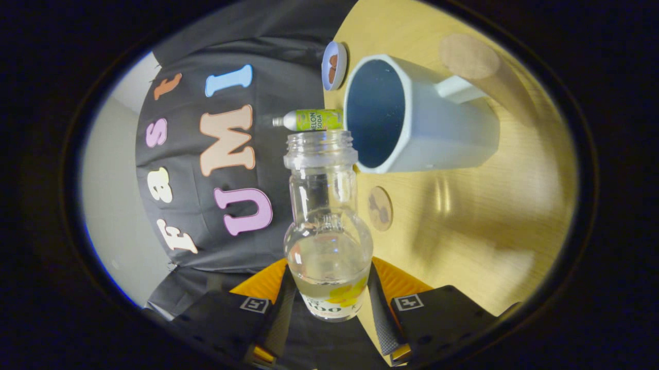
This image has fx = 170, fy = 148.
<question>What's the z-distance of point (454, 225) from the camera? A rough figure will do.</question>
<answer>6 in</answer>
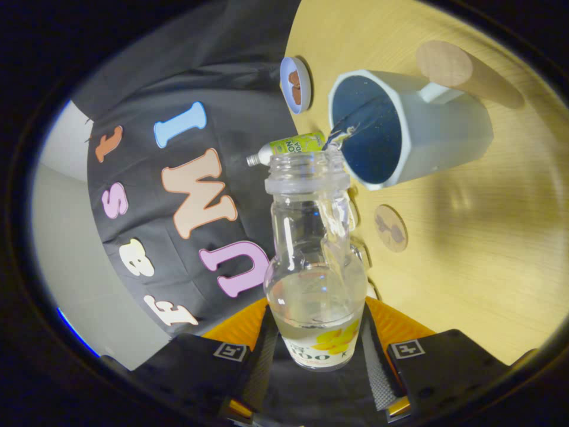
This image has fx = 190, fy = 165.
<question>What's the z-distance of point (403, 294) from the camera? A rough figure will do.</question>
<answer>12 in</answer>
